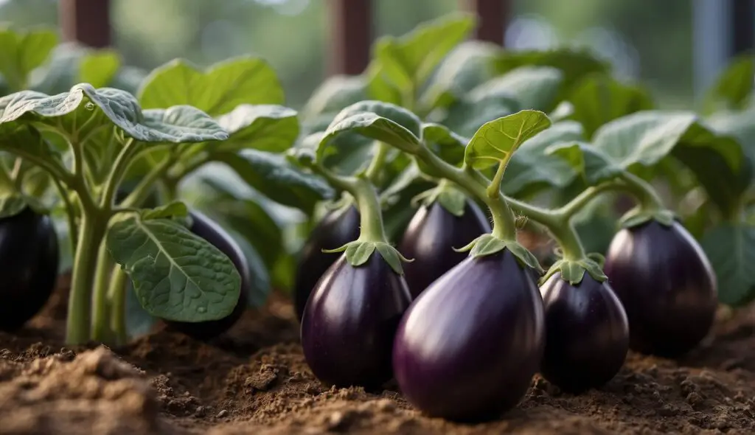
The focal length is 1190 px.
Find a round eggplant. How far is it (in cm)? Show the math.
Pixel: (472, 340)
Opposite edges: (427, 412), (517, 261)
Size in pixels = sqrt((517 - 427)^2 + (412 - 261)^2) = 176 px
Actual size ≈ 11.9 cm
Depth = focal length * actual size / size in pixels = 1190 * 11.9 / 176 = 80.5 cm
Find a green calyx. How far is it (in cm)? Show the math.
Pixel: (498, 246)
Opposite edges: (454, 248), (537, 259)
Size in pixels = sqrt((537 - 454)^2 + (259 - 248)^2) = 84 px
Actual size ≈ 5.8 cm
Depth = focal length * actual size / size in pixels = 1190 * 5.8 / 84 = 82.2 cm
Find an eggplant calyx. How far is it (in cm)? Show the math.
Pixel: (367, 251)
Opposite edges: (323, 249), (413, 260)
Size in pixels = sqrt((413 - 323)^2 + (260 - 249)^2) = 91 px
Actual size ≈ 6.7 cm
Depth = focal length * actual size / size in pixels = 1190 * 6.7 / 91 = 87.6 cm
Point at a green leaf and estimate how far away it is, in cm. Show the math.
Pixel: (658, 138)
Opposite edges: (595, 137), (740, 150)
Size in pixels = sqrt((740 - 595)^2 + (150 - 137)^2) = 146 px
Actual size ≈ 14.0 cm
Depth = focal length * actual size / size in pixels = 1190 * 14.0 / 146 = 114.1 cm
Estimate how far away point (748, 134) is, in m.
1.312
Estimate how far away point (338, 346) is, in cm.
86.9
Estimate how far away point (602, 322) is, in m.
0.891
